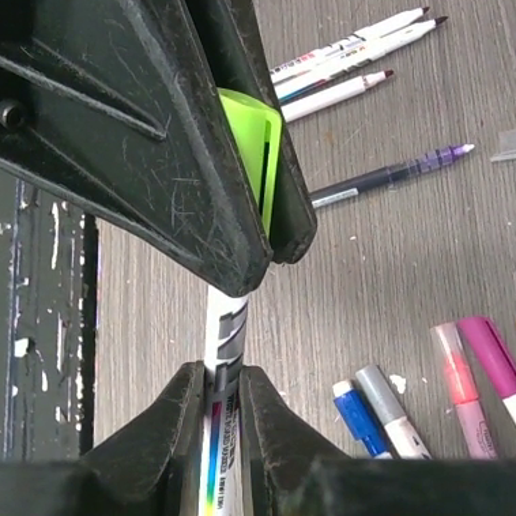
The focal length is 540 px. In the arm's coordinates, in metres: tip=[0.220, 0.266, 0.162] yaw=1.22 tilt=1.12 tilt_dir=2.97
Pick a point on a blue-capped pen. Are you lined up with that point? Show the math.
Blue-capped pen: pixel (356, 415)
Spot straight below the gripper: (221, 376)
Error right in the image ~ 0.018 m
Error up in the image ~ -0.008 m
Image right, in the arm's axes = (cos(yaw), sin(yaw)) = (cos(1.22), sin(1.22)) = (0.344, 0.939)
Image up, in the arm's axes = (-sin(yaw), cos(yaw)) = (-0.939, 0.344)
Move = error right * image right + error up * image up = 0.018 * (0.344, 0.939) + (-0.008) * (-0.939, 0.344) = (0.014, 0.014) m
New position = tip + move = (0.220, 0.266) + (0.014, 0.014) = (0.234, 0.280) m
Distance to move = sqrt(0.014**2 + 0.014**2) = 0.01980 m
Lined up (within 0.02 m)? 0.01980 < 0.02, so yes
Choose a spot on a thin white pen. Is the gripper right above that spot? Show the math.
Thin white pen: pixel (338, 94)
Spot straight below the gripper: (221, 376)
Error right in the image ~ 0.018 m
Error up in the image ~ 0.175 m
Image right, in the arm's axes = (cos(yaw), sin(yaw)) = (cos(1.22), sin(1.22)) = (0.344, 0.939)
Image up, in the arm's axes = (-sin(yaw), cos(yaw)) = (-0.939, 0.344)
Move = error right * image right + error up * image up = 0.018 * (0.344, 0.939) + 0.175 * (-0.939, 0.344) = (-0.158, 0.077) m
New position = tip + move = (0.220, 0.266) + (-0.158, 0.077) = (0.062, 0.343) m
Distance to move = sqrt((-0.158)**2 + 0.077**2) = 0.176 m
Lined up (within 0.02 m)? 0.176 >= 0.02, so no
